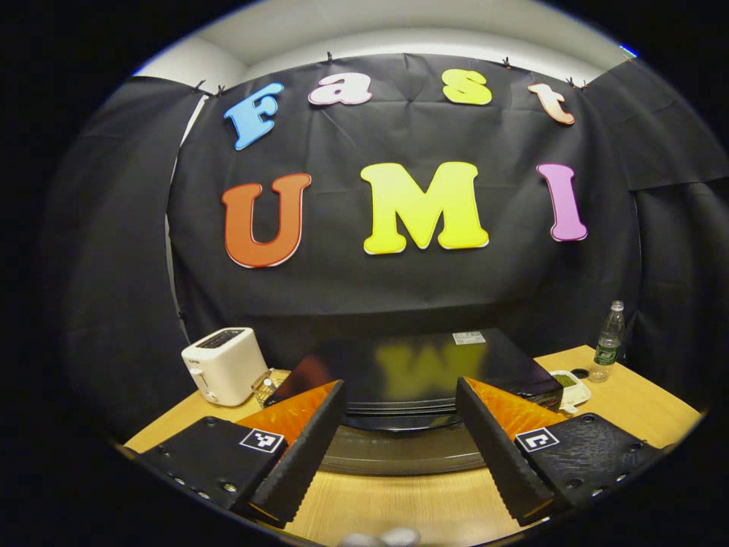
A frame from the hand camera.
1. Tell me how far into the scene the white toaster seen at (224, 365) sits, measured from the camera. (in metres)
0.372 metres.
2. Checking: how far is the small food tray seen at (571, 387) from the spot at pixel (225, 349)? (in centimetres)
65.9 centimetres.
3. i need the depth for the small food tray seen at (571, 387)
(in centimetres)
27.4 centimetres.
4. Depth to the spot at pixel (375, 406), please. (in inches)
7.1 inches.
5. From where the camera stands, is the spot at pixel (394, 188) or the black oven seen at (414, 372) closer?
The black oven seen at (414, 372).
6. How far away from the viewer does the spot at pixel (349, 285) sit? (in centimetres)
55.8 centimetres.
